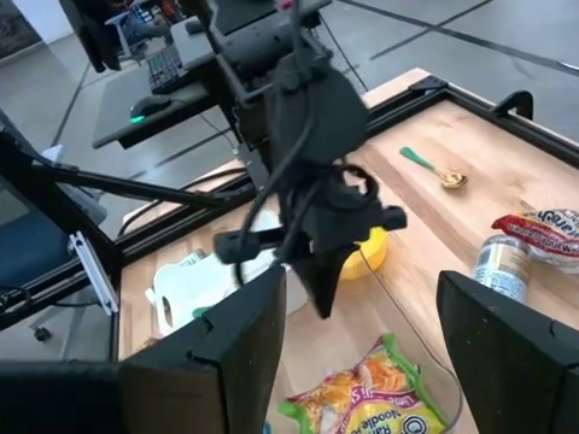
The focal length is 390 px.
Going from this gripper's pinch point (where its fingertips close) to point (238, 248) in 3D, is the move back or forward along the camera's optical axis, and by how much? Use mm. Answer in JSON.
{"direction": "forward", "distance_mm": 219}

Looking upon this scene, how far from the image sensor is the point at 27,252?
165.1 centimetres

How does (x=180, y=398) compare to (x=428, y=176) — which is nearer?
(x=180, y=398)

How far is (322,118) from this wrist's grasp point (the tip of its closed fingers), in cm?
18.1

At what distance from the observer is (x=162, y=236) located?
771mm

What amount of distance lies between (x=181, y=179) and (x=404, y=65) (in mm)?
1800

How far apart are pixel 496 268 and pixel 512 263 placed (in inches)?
0.73

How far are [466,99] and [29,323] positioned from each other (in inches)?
93.47

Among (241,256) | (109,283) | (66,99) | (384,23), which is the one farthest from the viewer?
(66,99)

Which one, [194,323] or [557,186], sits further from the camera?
[557,186]

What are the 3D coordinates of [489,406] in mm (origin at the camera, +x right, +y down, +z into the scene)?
(41, 39, 76)

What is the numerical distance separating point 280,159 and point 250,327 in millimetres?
216

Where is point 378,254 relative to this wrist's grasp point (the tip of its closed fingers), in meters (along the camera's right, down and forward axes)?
(0.098, 0.032, 0.409)

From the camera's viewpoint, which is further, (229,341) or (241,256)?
(241,256)

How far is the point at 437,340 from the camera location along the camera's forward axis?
0.43 metres

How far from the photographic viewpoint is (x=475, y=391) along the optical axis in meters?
0.08

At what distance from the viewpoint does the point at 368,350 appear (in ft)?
1.51

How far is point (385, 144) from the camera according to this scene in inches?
29.29

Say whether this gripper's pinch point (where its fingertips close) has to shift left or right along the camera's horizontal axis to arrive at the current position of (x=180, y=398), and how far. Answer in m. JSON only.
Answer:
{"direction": "left", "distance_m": 0.034}

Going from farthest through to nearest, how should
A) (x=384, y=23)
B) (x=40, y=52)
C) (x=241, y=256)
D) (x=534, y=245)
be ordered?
(x=40, y=52) → (x=384, y=23) → (x=534, y=245) → (x=241, y=256)

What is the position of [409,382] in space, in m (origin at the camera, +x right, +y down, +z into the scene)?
(0.119, 0.164, 0.375)

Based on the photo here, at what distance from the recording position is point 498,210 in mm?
528

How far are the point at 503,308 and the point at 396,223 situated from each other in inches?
11.95

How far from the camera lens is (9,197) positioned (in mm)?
1910

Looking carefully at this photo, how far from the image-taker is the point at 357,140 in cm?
26.8

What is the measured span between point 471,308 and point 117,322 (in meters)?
0.68

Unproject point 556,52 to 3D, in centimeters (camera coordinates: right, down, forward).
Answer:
(165.1, -102.0, 225.3)
